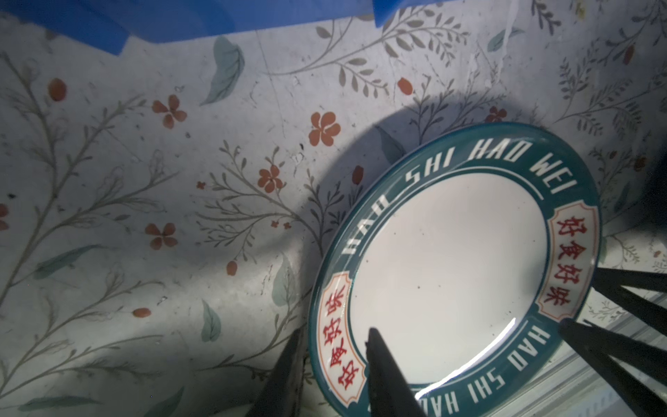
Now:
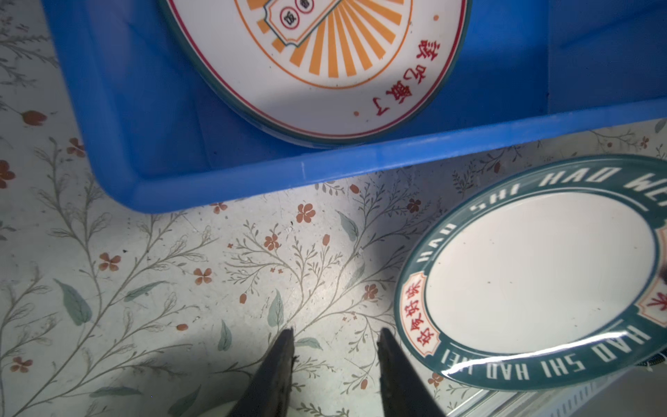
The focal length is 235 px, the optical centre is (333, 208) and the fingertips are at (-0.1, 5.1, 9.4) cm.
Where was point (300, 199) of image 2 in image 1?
[315, 103]
